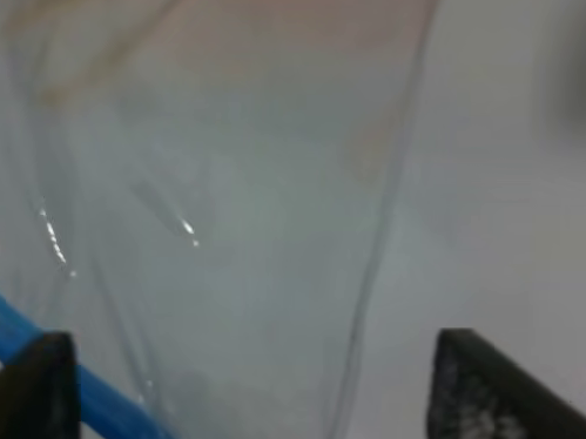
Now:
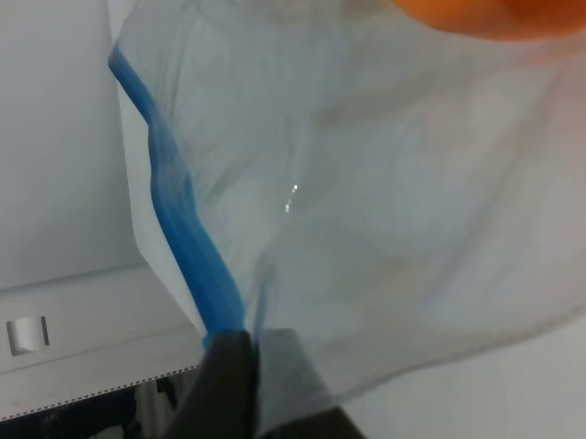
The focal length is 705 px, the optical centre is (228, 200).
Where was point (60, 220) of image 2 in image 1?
out of view
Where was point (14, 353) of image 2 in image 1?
out of view
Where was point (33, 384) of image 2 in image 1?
out of view
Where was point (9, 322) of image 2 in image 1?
out of view
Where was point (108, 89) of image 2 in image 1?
out of view
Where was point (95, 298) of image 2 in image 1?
out of view
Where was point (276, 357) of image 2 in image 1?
on the gripper
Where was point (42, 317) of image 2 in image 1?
out of view
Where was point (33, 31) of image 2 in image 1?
out of view
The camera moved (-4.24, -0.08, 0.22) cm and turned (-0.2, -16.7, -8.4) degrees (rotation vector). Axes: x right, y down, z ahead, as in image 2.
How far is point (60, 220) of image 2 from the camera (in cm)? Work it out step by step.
Same point in image 1: out of view, so can't triangulate
Estimated depth ~ 82.3 cm
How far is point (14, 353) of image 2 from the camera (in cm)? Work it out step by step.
Same point in image 1: out of view, so can't triangulate
Estimated depth ~ 106.2 cm
